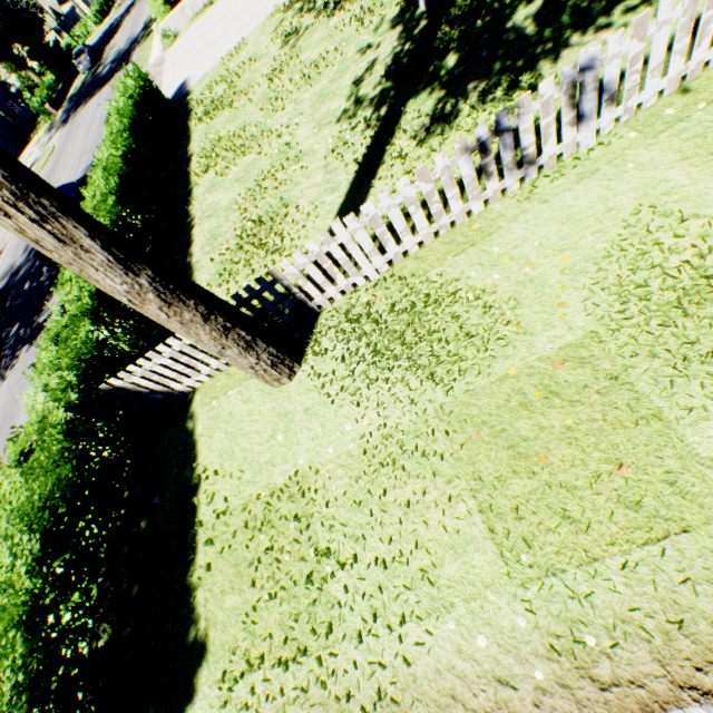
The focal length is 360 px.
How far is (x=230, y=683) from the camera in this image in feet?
14.1

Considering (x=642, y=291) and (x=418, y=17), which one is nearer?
(x=642, y=291)

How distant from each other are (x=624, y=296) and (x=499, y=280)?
1405mm

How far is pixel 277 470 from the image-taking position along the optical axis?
5281 millimetres

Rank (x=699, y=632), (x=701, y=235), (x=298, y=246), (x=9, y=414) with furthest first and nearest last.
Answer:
(x=9, y=414)
(x=298, y=246)
(x=701, y=235)
(x=699, y=632)

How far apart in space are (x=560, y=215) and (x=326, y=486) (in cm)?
482

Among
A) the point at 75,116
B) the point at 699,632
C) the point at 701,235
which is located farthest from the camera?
the point at 75,116

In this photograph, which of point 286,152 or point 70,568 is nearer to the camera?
point 70,568

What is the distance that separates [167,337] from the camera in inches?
327

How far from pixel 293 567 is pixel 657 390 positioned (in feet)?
15.0

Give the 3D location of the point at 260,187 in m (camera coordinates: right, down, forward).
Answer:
(-2.44, -4.28, 9.04)

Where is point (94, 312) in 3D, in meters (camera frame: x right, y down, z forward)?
(-5.32, -0.89, 7.23)

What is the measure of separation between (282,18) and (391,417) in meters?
17.4

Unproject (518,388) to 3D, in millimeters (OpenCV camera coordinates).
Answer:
(1888, 370, 4152)

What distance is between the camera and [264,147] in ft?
32.9

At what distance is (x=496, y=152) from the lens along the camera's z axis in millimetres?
5832

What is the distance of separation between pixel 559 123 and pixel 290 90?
28.5 feet

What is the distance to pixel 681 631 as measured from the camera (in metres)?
2.82

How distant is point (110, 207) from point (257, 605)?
980 cm

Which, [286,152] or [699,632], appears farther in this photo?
[286,152]

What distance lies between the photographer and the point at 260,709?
404 centimetres

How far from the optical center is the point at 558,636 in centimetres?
310

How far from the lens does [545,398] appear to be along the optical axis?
3.97 m
